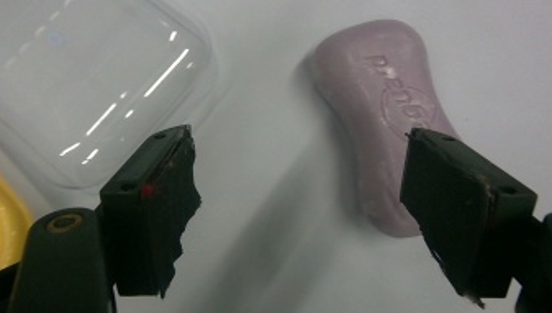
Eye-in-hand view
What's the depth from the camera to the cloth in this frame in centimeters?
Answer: No cloth in view, so I can't say.
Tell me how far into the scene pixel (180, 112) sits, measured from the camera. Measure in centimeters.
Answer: 17.1 centimeters
